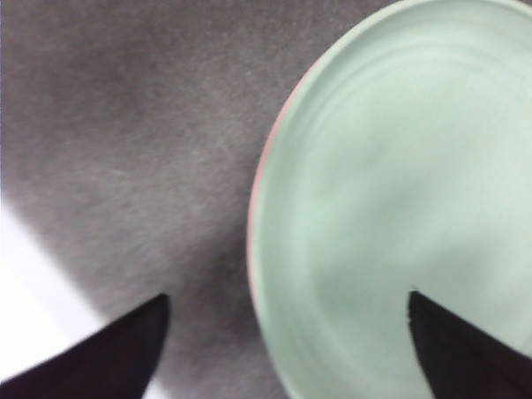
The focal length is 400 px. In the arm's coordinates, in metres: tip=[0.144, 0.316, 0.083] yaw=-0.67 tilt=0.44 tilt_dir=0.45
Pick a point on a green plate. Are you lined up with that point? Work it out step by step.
Green plate: at (423, 220)
Where the gripper would land: (271, 284)
Gap right in the image ~ 0.080 m
Gap up in the image ~ 0.028 m
Image right, in the arm's axes = (cos(yaw), sin(yaw)) = (cos(-0.67), sin(-0.67)) = (0.784, -0.621)
Image up, in the arm's axes = (-sin(yaw), cos(yaw)) = (0.621, 0.784)
Move = gap right * image right + gap up * image up = 0.080 * (0.784, -0.621) + 0.028 * (0.621, 0.784) = (0.080, -0.028) m
Goal = tip + move = (0.144, 0.316) + (0.080, -0.028) = (0.224, 0.288) m
Length of the move = sqrt(0.080**2 + (-0.028)**2) = 0.085 m
Lined up (within 0.02 m)? 0.085 >= 0.02, so no
